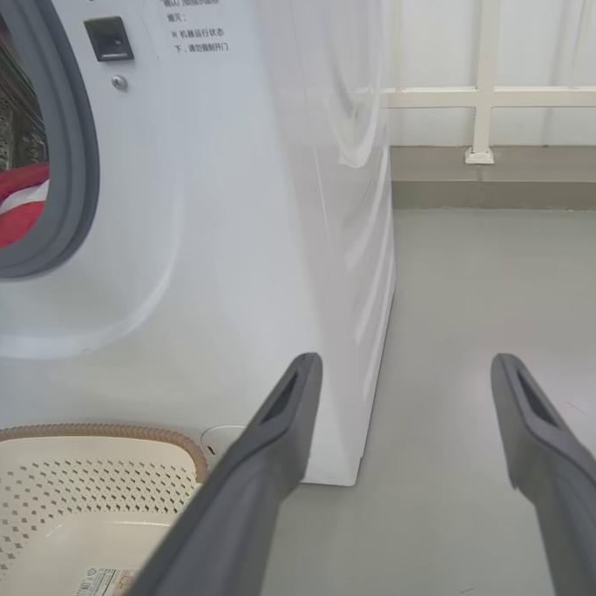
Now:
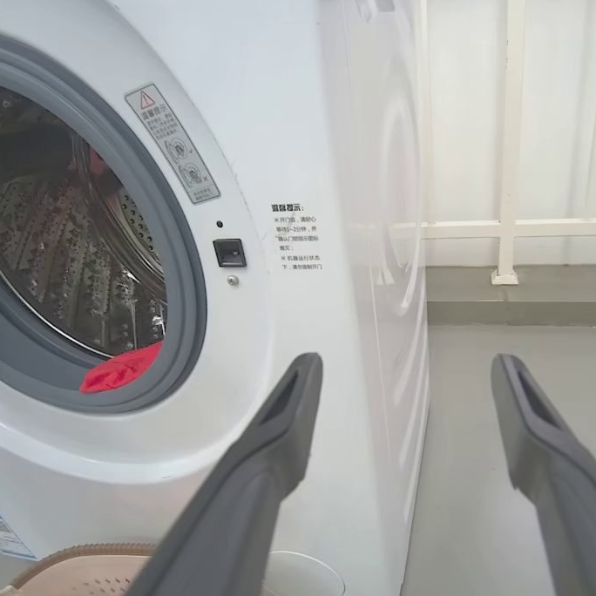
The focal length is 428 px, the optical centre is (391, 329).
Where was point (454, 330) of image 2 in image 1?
[423, 213]
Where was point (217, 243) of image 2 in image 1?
[90, 25]
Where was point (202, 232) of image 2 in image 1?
[69, 9]
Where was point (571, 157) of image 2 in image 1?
[559, 11]
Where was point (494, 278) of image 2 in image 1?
[468, 156]
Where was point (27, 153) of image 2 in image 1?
out of view
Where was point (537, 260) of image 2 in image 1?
[515, 141]
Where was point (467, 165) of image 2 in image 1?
[441, 17]
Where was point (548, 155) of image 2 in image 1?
[534, 8]
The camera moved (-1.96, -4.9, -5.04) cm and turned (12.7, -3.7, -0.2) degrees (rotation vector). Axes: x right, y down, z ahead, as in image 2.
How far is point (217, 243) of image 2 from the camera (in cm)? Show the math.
Same point in image 1: (90, 25)
Lens distortion: too large to triangulate
Depth by eye ≈ 31.9 cm
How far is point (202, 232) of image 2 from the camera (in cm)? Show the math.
Same point in image 1: (69, 9)
Lens distortion: too large to triangulate
Depth by eye ≈ 32.0 cm
